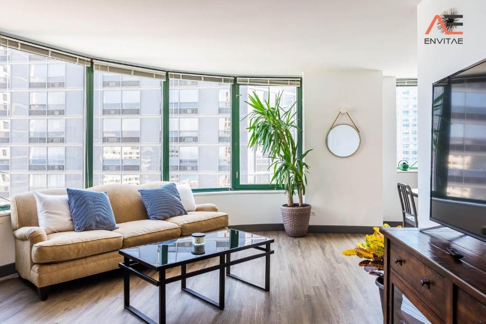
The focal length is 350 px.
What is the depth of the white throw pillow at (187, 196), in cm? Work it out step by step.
Opposite edges: (182, 183), (192, 211)
Actual size: about 38.3 cm
Size in the image = sqrt((192 - 182)^2 + (211 - 183)^2) = 30 px
Distance from the camera = focal length * actual size / size in the image = 350 * 38.3 / 30 = 446.8 cm
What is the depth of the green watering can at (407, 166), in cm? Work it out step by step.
Opposite edges: (397, 164), (416, 166)
Actual size: about 30.6 cm
Size in the image = sqrt((416 - 397)^2 + (166 - 164)^2) = 19 px
Distance from the camera = focal length * actual size / size in the image = 350 * 30.6 / 19 = 563.7 cm
